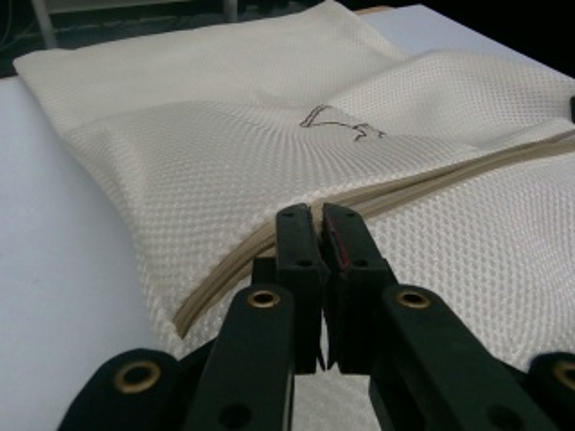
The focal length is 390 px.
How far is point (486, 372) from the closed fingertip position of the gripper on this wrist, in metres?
0.064

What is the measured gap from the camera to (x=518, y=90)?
0.337 meters

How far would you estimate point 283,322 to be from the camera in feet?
0.218

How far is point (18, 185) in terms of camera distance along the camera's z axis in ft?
0.871

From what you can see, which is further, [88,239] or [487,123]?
[487,123]

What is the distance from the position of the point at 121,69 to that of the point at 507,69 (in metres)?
0.355

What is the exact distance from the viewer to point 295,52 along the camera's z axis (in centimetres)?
43.8

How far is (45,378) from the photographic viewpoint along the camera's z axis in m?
0.188

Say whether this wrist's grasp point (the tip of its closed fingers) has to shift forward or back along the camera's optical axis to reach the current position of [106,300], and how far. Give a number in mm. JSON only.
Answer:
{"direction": "forward", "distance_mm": 105}

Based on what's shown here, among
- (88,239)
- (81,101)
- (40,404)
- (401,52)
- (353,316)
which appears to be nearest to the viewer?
(353,316)

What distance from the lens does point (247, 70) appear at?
39.9 centimetres

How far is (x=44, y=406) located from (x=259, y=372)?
18.0cm

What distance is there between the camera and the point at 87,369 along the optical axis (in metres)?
0.193

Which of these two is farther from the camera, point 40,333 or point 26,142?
point 26,142

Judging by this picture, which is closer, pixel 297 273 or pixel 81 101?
pixel 297 273

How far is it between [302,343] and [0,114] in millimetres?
351

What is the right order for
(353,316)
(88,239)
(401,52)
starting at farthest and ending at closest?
(401,52), (88,239), (353,316)

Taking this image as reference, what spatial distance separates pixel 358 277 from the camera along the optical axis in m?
0.079

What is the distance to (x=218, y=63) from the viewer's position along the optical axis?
1.315 ft

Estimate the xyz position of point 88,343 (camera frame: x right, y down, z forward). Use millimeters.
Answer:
(-105, 68, 202)

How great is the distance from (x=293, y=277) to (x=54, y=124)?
0.978 ft

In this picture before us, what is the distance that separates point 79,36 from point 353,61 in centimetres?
137.4

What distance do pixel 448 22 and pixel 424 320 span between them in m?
0.628

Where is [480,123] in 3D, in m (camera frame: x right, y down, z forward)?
(0.165, -0.079, 0.336)

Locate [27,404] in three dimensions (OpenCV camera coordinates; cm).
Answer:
(-12.3, 9.0, 17.9)

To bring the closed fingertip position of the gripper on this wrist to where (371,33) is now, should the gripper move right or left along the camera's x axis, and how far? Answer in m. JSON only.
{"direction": "right", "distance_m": 0.093}

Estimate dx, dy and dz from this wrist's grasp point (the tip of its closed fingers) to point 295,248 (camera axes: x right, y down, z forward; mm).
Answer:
(-5, 0, -25)
